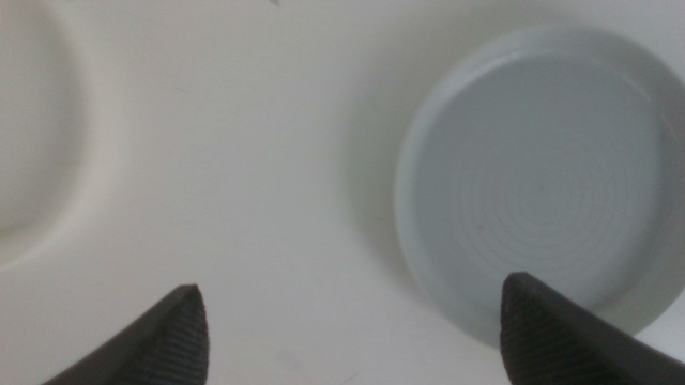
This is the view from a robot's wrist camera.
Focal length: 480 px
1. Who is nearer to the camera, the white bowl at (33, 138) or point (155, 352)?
Point (155, 352)
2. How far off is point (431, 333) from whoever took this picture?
About 28.9 cm
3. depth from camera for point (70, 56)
About 26.7 cm
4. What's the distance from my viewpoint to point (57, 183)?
About 27.2 cm
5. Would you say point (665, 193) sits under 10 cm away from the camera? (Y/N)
N
